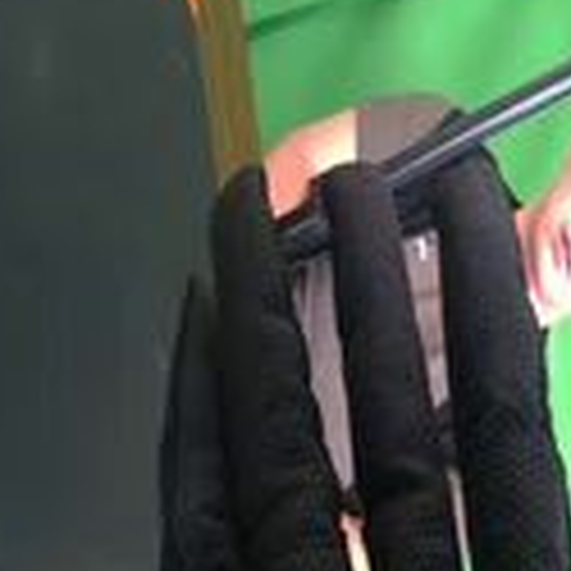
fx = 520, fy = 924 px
**The point at column 235, row 84 is how far from the camera?**
550 mm

**The point at column 102, row 555 is how far from the camera?**
258 mm

**The point at column 52, row 61 is how far from the camera?**
287 mm

**The point at column 262, row 390 is how far from the camera?**
97 mm

**The point at column 84, row 262 is how far from the camera?**
284 mm

